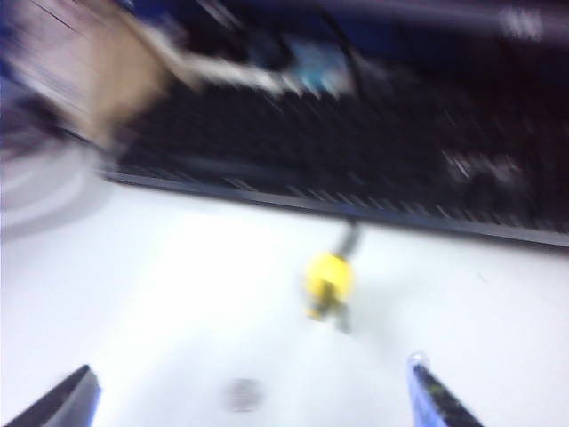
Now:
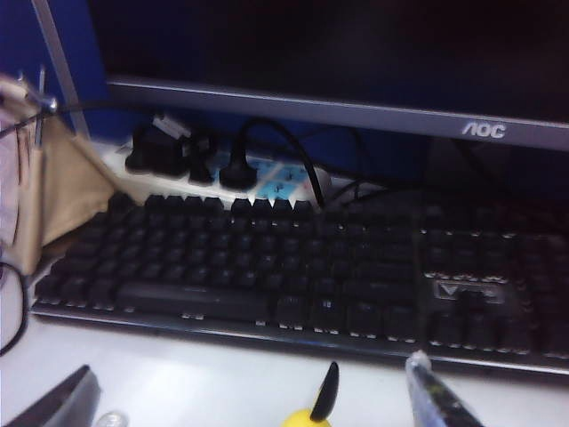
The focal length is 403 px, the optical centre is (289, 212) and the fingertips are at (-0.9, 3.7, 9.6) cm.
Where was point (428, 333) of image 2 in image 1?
[440, 207]
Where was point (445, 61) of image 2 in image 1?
out of view
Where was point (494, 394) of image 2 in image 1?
[489, 256]
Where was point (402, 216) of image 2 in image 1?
[433, 107]
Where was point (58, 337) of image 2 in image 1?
[132, 199]
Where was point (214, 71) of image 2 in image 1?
out of view
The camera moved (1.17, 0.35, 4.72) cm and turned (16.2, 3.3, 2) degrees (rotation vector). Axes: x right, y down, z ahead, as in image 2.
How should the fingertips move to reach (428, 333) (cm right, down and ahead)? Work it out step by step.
Same point in image 1: (440, 207)
Lens distortion: small, but there's too little parallax to triangulate reliably
Depth by eye ≈ 24.8 cm
Right of the camera = (x − centre x) × depth ÷ focal length = (428 − 289) × 24.8 ÷ 403 = 8.6 cm
Down from the camera = (y − centre y) × depth ÷ focal length = (333 − 212) × 24.8 ÷ 403 = 7.4 cm
Offset = (right, down, depth) − fingertips = (8.6, 7.4, 24.8) − (-0.9, 3.7, 9.6) = (9.5, 3.7, 15.2) cm
Between the fingers? no
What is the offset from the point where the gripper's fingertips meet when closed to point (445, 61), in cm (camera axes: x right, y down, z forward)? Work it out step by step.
Same point in image 1: out of view, so can't triangulate
Depth by eye ≈ 23.2 cm
Right of the camera = (x − centre x) × depth ÷ focal length = (445 − 289) × 23.2 ÷ 403 = 9.0 cm
Down from the camera = (y − centre y) × depth ÷ focal length = (61 − 212) × 23.2 ÷ 403 = -8.7 cm
Offset = (right, down, depth) − fingertips = (9.0, -8.7, 23.2) − (-0.9, 3.7, 9.6) = (9.9, -12.4, 13.6) cm
Between the fingers? no
